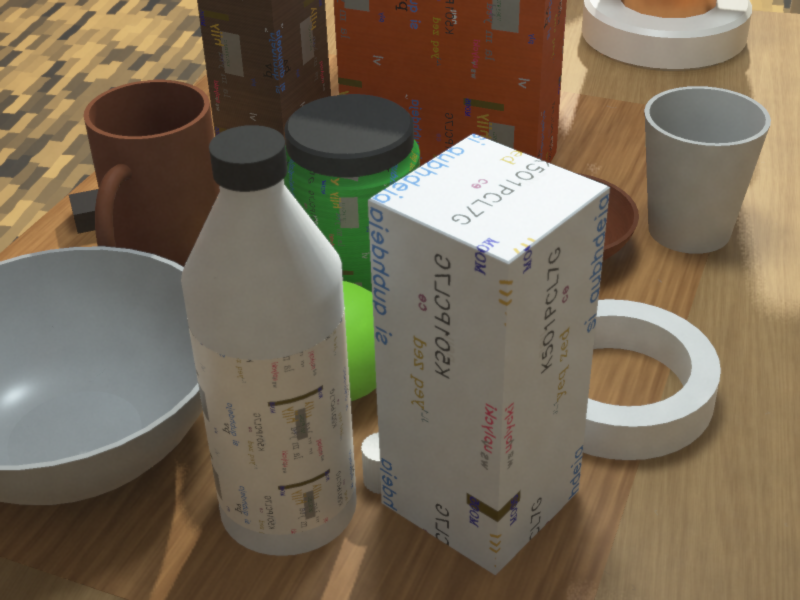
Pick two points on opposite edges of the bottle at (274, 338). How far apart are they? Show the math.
Actual size ≈ 6.6 cm
Edges: (193, 352), (345, 327)
Size in pixels = sqrt((345 - 193)^2 + (352 - 327)^2) = 154 px
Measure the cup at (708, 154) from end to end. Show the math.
Actual size ≈ 10.5 cm
Edges: (708, 87), (708, 251)
Size in pixels = 251 - 87 = 164 px
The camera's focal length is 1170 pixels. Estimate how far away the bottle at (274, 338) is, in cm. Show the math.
Distance = focal length * actual size / size in pixels = 1170 * 6.6 / 154 = 50.1 cm
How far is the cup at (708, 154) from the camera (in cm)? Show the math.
Distance = focal length * actual size / size in pixels = 1170 * 10.5 / 164 = 74.9 cm
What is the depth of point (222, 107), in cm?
86.1
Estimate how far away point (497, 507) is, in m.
0.520
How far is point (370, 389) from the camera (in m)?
0.627
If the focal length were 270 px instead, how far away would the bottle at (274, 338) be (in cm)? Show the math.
Distance = focal length * actual size / size in pixels = 270 * 6.6 / 154 = 11.6 cm
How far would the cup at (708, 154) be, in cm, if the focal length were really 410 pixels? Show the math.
Distance = focal length * actual size / size in pixels = 410 * 10.5 / 164 = 26.2 cm
